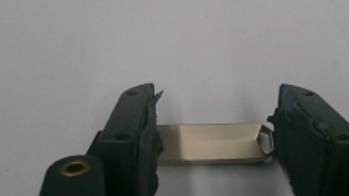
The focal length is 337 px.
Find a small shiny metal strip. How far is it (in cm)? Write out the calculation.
Pixel: (212, 142)
Opposite edges: (163, 144), (271, 144)
Apparent size = 271 - 163 = 108 px
Physical size ≈ 3.0 cm
Distance = focal length · physical size / apparent size = 337 · 3.0 / 108 = 9.4 cm
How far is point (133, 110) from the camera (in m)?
0.084
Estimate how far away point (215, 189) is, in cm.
10.4
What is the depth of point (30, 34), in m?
0.134
